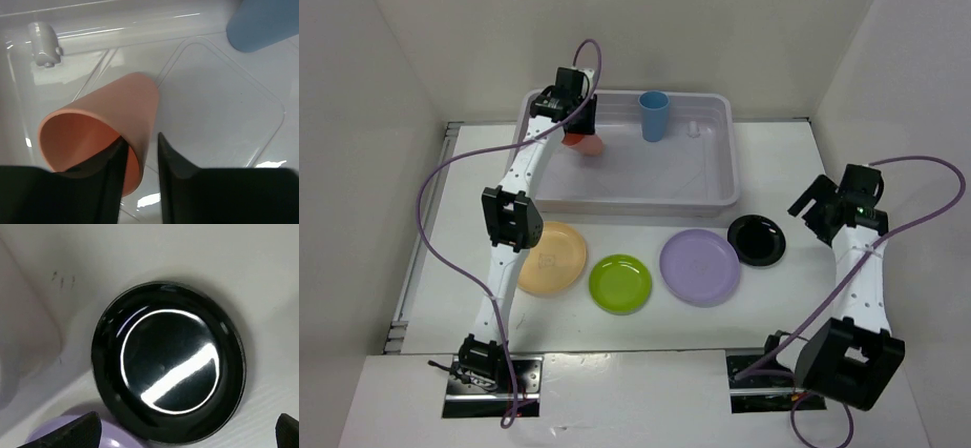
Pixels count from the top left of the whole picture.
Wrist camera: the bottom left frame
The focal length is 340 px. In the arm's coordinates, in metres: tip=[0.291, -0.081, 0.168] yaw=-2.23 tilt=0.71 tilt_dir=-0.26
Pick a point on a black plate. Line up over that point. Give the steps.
Black plate: at (168, 362)
Going straight down, the gripper lands at: (252, 360)
Offset right in the picture ≈ -0.077 m
Offset up in the picture ≈ -0.005 m
Picture right, in the arm's axes = (cos(yaw), sin(yaw)) = (cos(-2.23), sin(-2.23)) = (-0.612, -0.790)
Picture up, in the arm's axes = (-sin(yaw), cos(yaw)) = (0.790, -0.612)
Move = offset right × picture right + offset up × picture up = -0.077 × (-0.612, -0.790) + (-0.005) × (0.790, -0.612) = (0.043, 0.064) m
Goal = tip + move = (0.291, -0.081) + (0.043, 0.064) = (0.334, -0.017) m
Distance to move = √(0.043² + 0.064²) = 0.077 m
Already lined up (within 0.02 m)? 0.077 ≥ 0.02, so no
